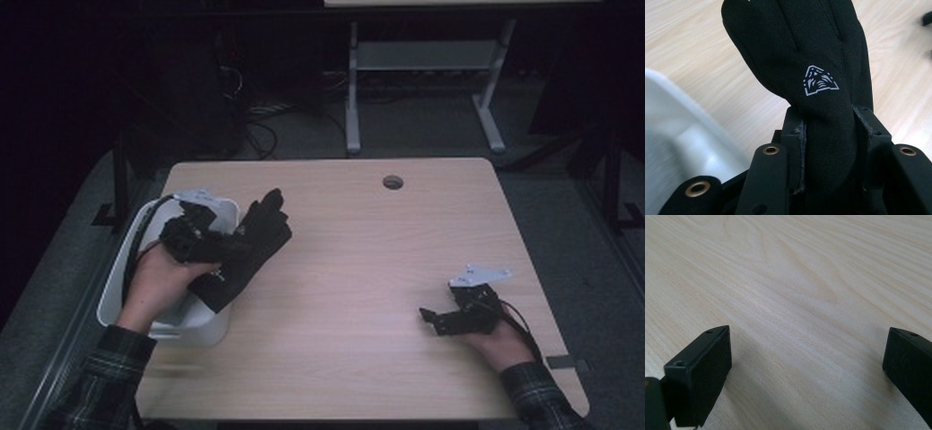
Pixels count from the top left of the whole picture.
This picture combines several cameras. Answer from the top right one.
- camera range to the glove at 799,49: 9.1 cm
- 3D distance between the glove at 799,49 and the small white emblem at 820,81: 1.9 cm
- width across the small white emblem at 820,81: 1.3 cm
